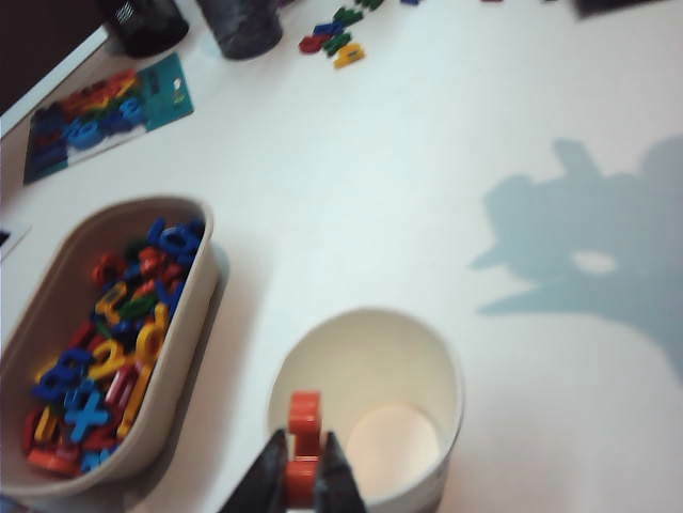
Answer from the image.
What is the Euclidean distance between the spot at pixel column 114, row 421 and the spot at pixel column 496, row 324 in centimeters?
22 cm
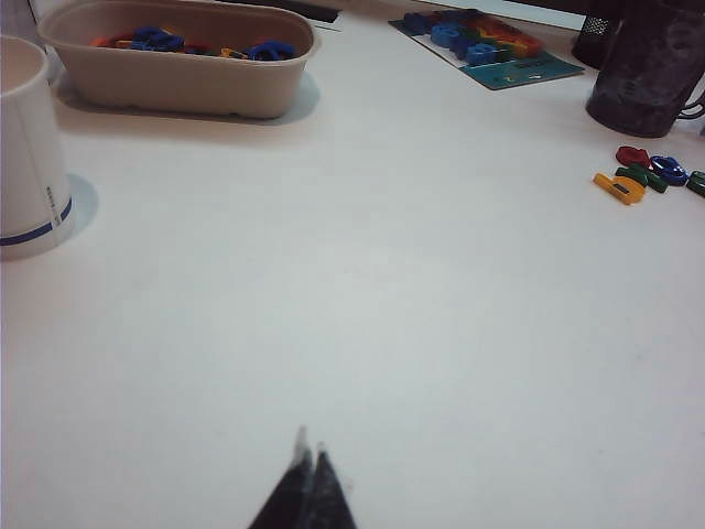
What is the Euclidean distance between the spot at pixel column 14, row 416 and the spot at pixel column 481, row 142 in centimeters?
33 cm
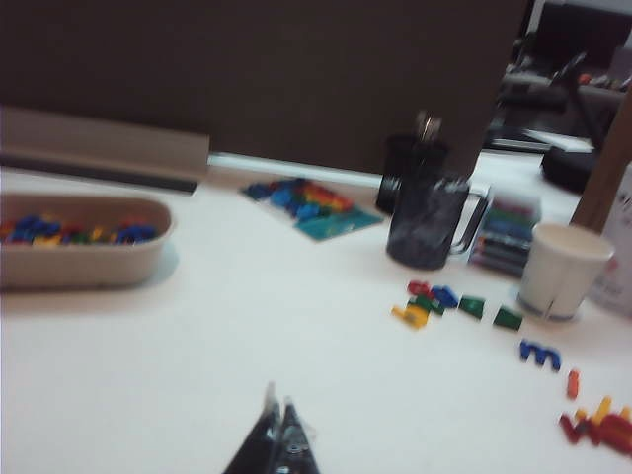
What is the Euclidean distance between the spot at pixel column 203, row 328 and the spot at pixel column 511, row 278 in centimeters?
35 cm
